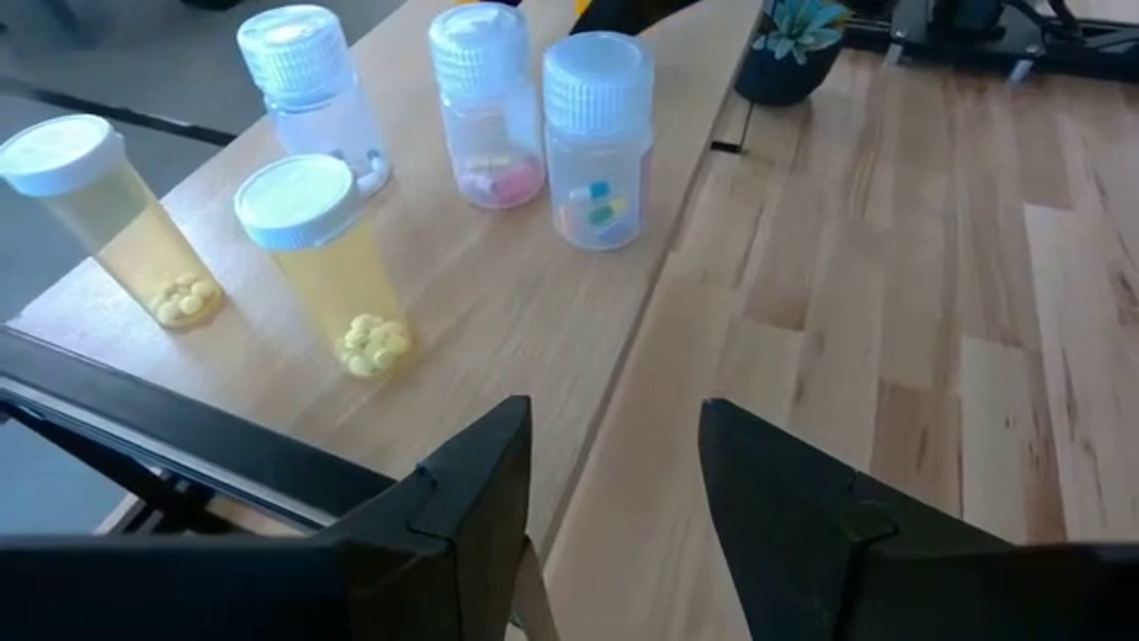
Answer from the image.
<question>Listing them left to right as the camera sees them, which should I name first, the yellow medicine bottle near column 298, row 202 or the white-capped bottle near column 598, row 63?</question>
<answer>The yellow medicine bottle</answer>
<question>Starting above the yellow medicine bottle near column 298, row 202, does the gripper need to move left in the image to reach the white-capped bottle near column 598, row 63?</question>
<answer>No</answer>
